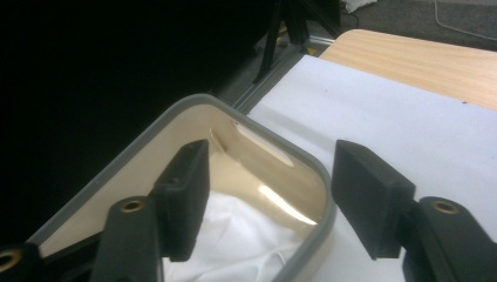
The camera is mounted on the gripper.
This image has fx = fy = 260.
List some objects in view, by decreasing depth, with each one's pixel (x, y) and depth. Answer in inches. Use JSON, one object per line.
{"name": "beige plastic bin", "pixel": [249, 162], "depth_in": 11.3}
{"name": "white cloth", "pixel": [236, 241], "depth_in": 9.4}

